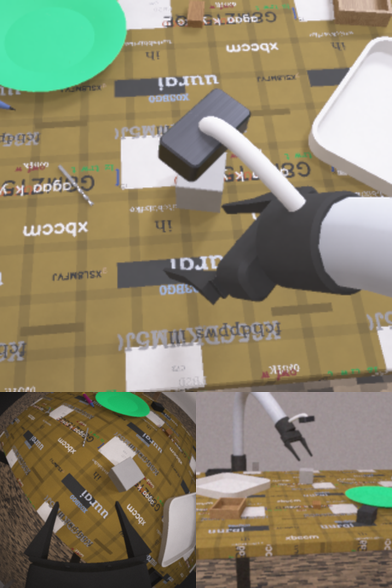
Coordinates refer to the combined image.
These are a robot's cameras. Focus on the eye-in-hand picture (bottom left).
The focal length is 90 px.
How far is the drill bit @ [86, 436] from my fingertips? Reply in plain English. 193 millimetres in a straight line.
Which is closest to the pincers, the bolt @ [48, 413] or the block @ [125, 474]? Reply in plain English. Closer one's the block.
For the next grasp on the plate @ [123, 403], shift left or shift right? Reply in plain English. I'm going with right.
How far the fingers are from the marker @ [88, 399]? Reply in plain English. Approximately 376 millimetres.
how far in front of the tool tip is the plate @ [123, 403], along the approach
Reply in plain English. Something like 285 millimetres.
